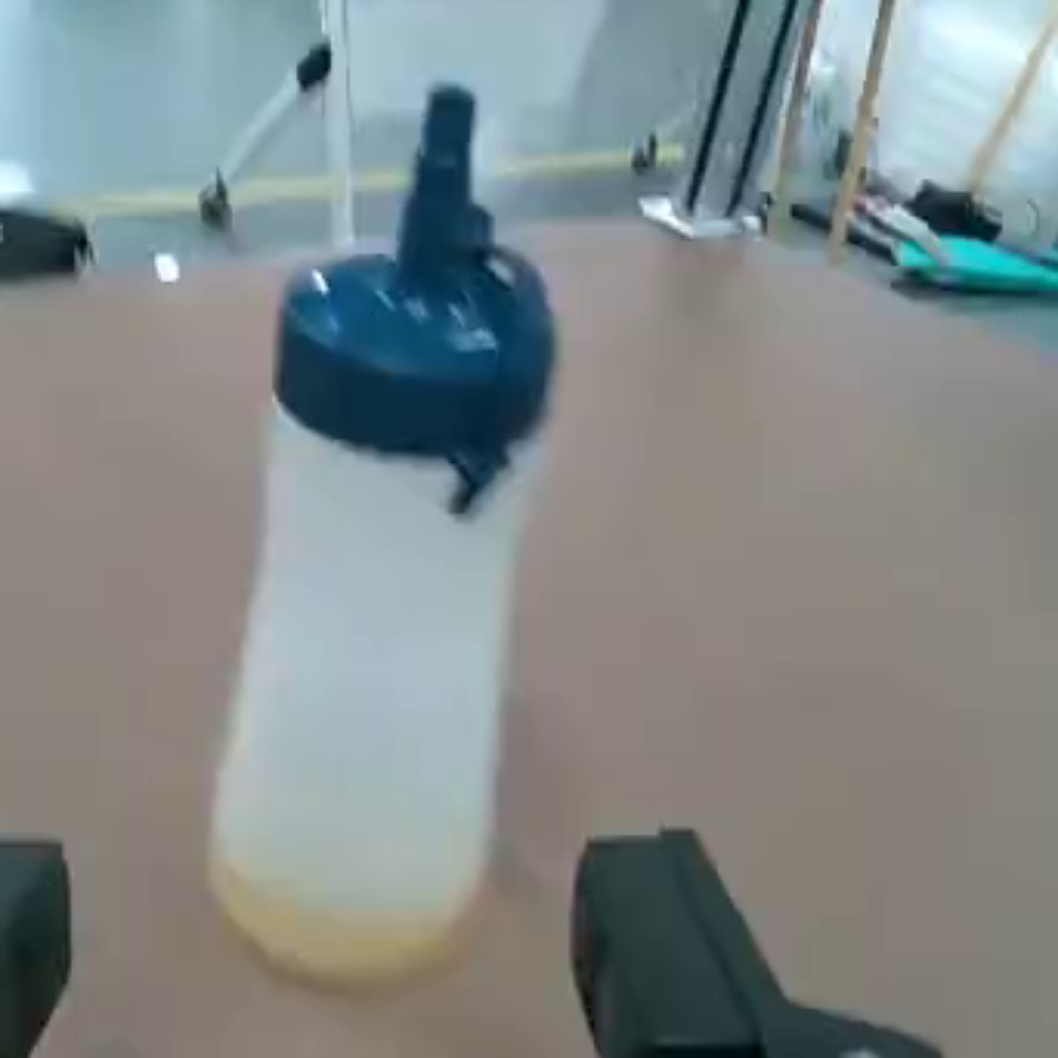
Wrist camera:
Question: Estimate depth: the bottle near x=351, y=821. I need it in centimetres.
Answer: 26.2 cm

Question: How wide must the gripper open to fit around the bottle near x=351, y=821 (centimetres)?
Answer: 5.1 cm

